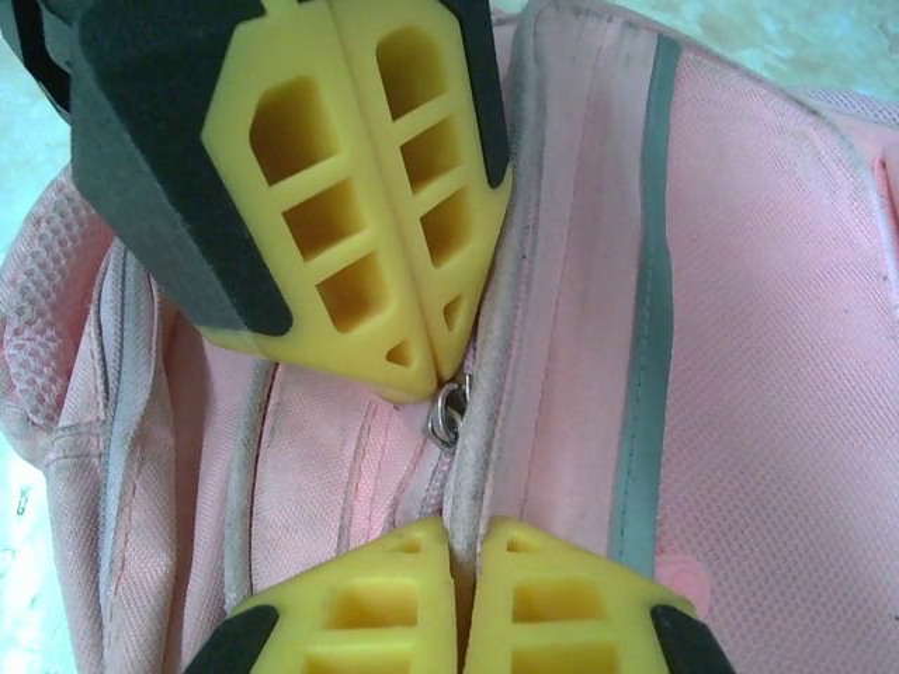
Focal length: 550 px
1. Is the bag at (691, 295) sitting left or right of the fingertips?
Right.
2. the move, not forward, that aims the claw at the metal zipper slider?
Left: 0.0 cm, then up: 2.0 cm.
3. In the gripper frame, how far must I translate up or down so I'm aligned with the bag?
Up: 2.3 cm.
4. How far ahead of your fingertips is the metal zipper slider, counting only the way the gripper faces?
Approx. 1.5 cm.
